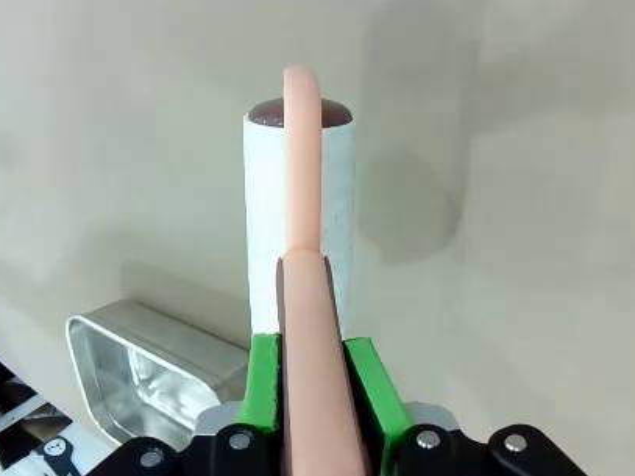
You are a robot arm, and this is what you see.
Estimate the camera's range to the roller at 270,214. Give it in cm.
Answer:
Maybe 19.4 cm.
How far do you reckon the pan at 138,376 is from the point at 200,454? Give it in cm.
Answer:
The distance is about 41.4 cm.
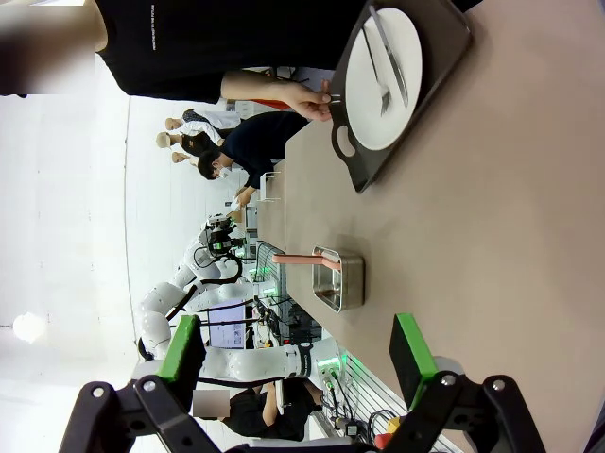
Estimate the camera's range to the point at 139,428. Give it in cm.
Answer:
Maybe 8.9 cm.
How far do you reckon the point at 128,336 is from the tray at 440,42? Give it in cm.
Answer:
The distance is about 471.1 cm.
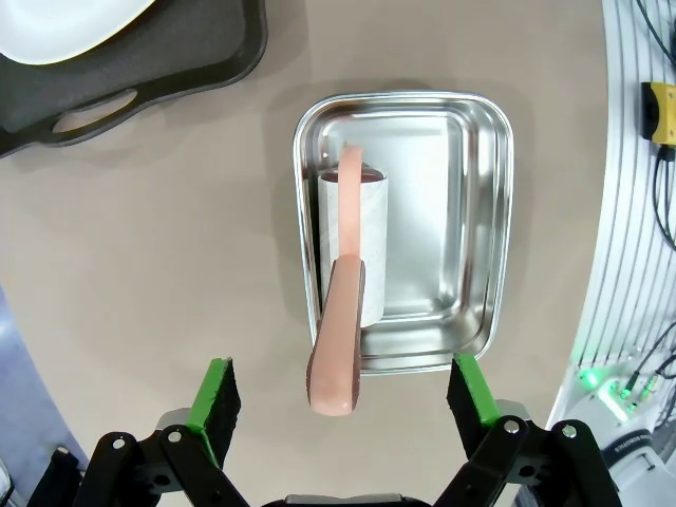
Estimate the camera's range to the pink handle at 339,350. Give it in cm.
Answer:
Maybe 13.3 cm.
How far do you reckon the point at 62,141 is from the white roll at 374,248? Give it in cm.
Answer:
The distance is about 23.2 cm.
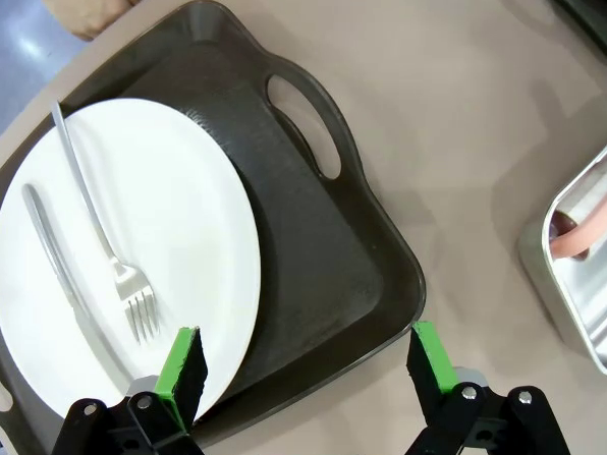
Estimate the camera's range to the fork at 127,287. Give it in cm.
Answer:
Maybe 24.3 cm.
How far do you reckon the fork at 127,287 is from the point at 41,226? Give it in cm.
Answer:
The distance is about 10.2 cm.
